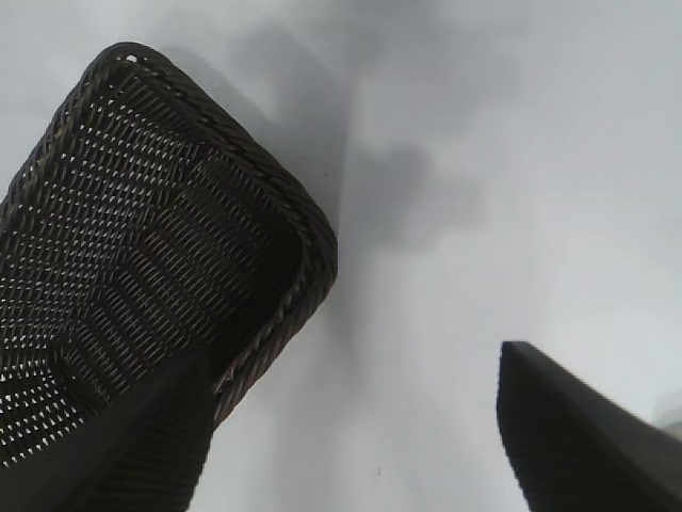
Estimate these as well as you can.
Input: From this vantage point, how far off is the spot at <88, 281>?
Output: 383 millimetres
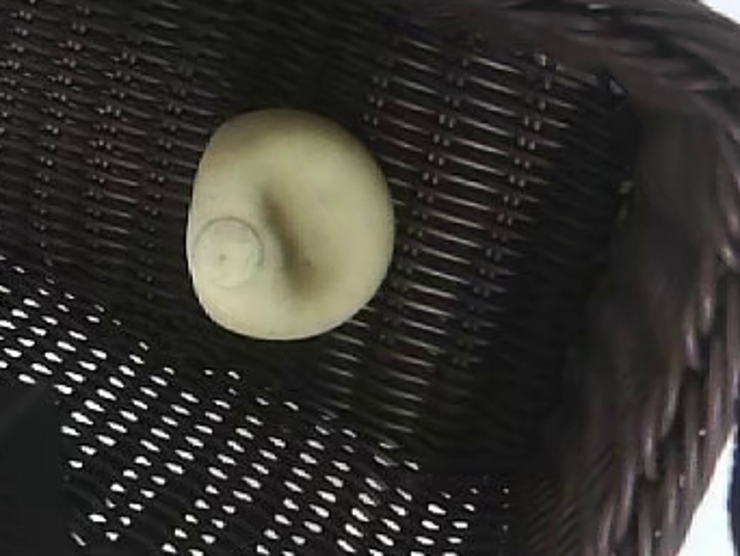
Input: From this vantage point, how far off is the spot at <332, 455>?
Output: 323 millimetres
